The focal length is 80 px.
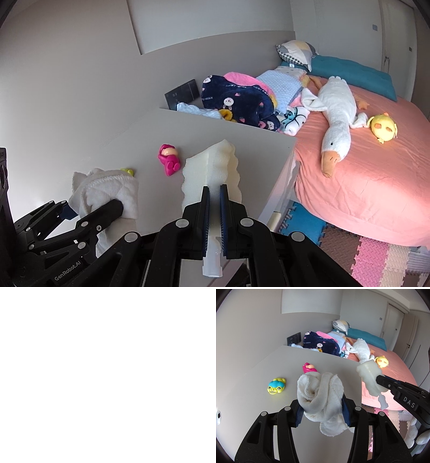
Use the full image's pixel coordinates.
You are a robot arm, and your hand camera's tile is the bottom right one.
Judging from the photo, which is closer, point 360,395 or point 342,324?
point 360,395

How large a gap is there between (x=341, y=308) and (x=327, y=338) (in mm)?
2411

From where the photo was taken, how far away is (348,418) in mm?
71

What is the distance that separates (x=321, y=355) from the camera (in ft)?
1.357

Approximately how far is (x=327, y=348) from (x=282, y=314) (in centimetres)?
40.0

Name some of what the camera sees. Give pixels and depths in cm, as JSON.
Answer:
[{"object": "grey table", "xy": [256, 372], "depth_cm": 27.9}, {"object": "blue-and-yellow frog toy", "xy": [276, 387], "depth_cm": 21.1}, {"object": "crumpled white cloth", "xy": [320, 394], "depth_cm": 8.7}]

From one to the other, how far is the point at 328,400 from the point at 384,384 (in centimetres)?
11.2

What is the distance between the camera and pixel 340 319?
2.290 meters

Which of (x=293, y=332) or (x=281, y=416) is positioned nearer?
(x=281, y=416)

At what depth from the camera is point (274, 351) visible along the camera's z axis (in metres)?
0.415

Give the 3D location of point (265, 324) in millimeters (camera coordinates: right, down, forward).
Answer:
(-295, -252, 281)

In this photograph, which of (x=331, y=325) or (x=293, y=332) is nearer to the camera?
(x=293, y=332)

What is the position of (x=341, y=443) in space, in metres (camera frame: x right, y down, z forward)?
(0.043, 0.163, 0.140)

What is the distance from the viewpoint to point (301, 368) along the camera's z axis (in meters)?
0.323

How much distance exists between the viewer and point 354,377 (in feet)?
1.027

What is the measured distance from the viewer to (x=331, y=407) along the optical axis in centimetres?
8.4

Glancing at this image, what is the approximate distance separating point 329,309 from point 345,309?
1488 mm

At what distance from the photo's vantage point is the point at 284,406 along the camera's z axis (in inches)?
7.80
